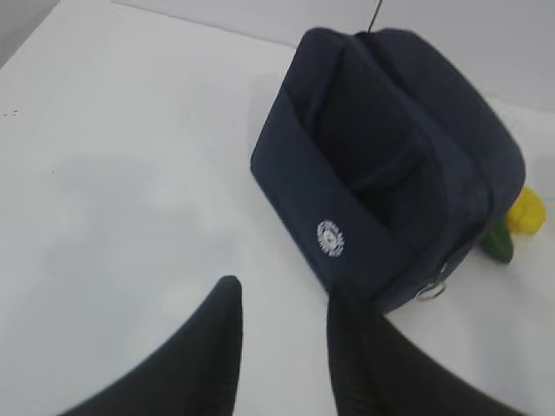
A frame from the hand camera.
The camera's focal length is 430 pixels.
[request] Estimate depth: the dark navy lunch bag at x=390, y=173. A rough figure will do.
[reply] 12 inches.
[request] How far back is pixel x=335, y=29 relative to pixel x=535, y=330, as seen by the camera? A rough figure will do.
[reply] 7 inches.
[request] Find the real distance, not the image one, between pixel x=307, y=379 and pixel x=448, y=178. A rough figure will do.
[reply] 7 inches.
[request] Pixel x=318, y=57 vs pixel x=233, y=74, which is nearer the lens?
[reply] Pixel x=318, y=57.
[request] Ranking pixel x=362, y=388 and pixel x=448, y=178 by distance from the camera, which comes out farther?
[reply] Pixel x=448, y=178.
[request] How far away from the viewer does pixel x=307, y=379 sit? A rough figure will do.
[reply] 13 inches.
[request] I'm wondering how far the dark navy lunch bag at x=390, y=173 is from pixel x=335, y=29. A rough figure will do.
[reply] 14 inches.
